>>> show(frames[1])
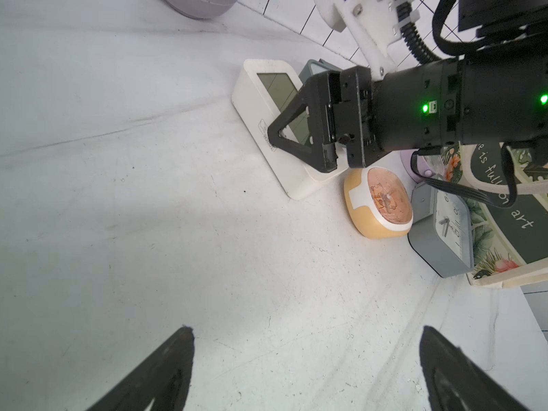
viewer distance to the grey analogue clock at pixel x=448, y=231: 315 millimetres
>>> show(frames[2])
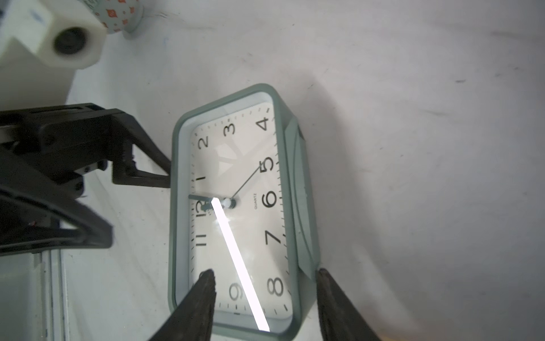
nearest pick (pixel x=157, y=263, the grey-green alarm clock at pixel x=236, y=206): the grey-green alarm clock at pixel x=236, y=206
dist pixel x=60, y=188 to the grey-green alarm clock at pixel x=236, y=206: 99 millimetres
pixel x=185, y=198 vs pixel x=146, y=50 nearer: pixel x=185, y=198
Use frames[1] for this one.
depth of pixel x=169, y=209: 194 millimetres
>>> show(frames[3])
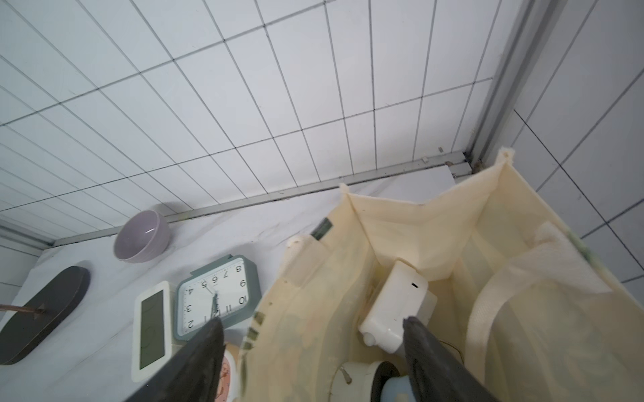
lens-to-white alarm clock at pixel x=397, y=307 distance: 232 millimetres
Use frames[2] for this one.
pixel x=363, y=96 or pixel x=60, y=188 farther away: pixel x=363, y=96
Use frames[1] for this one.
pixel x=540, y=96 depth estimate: 105 millimetres
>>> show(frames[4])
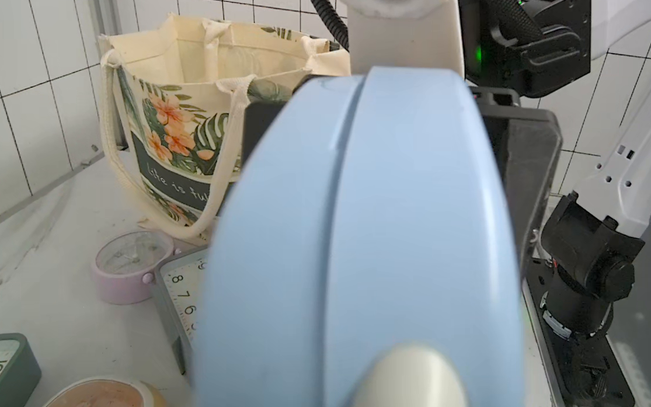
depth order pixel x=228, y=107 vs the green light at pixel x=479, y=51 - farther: pixel x=228, y=107
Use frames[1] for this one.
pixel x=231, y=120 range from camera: 257 millimetres
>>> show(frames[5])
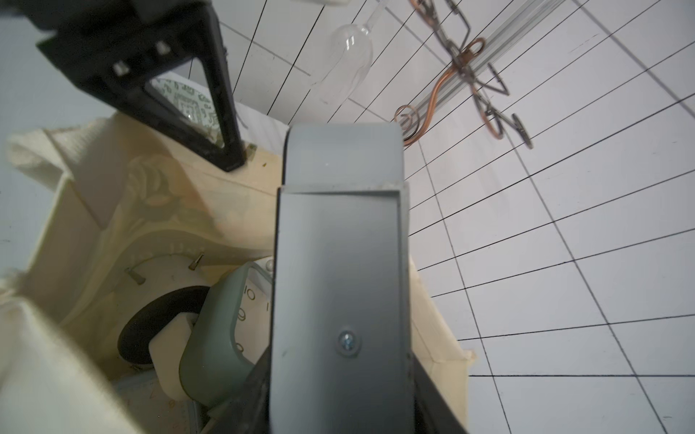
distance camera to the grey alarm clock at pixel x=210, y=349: 162 millimetres
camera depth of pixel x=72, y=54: 94 millimetres
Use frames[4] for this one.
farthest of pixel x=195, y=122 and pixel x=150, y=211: pixel x=150, y=211
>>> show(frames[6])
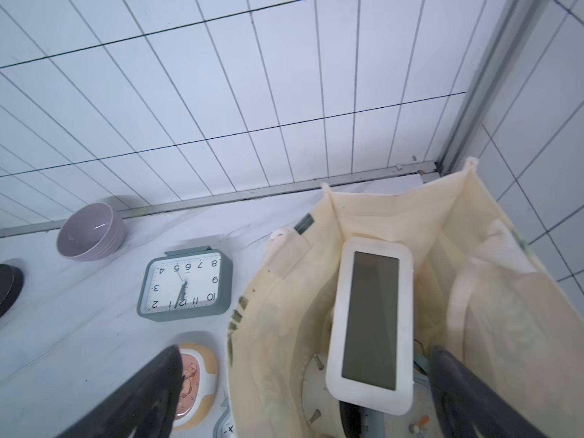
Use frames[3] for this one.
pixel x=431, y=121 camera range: 407 millimetres
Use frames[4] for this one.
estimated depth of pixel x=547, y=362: 421 millimetres
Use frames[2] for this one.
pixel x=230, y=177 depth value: 137 millimetres
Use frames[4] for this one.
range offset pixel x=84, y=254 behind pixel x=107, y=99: 101 millimetres
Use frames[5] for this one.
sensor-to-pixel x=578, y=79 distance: 390 millimetres
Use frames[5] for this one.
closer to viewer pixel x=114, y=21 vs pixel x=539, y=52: pixel x=114, y=21
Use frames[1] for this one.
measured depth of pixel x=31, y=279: 147 millimetres
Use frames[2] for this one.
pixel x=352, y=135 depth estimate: 136 millimetres
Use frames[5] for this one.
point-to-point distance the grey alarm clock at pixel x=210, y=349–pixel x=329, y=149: 154 millimetres
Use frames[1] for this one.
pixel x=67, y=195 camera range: 169 millimetres
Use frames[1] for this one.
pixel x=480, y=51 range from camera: 122 millimetres
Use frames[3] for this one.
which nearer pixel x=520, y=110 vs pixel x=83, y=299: pixel x=520, y=110
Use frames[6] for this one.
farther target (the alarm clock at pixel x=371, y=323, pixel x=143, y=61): pixel x=143, y=61
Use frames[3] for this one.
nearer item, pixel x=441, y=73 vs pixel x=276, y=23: pixel x=276, y=23
